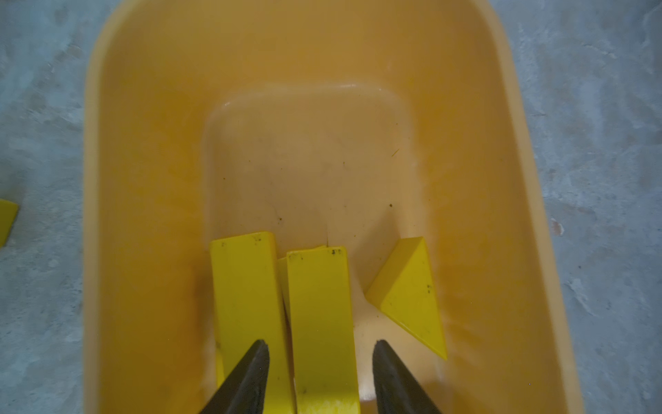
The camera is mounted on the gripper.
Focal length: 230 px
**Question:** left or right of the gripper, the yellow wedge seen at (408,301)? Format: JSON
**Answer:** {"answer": "right"}

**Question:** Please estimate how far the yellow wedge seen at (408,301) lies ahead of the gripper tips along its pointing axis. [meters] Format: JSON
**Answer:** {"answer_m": 0.022}

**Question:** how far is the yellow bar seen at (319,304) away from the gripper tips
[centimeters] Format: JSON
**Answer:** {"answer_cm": 1.6}

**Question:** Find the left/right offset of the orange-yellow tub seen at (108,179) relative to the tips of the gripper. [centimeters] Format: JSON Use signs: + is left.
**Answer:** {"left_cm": 7.9}

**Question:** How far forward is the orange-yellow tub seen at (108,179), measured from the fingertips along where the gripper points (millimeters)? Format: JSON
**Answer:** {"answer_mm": 20}

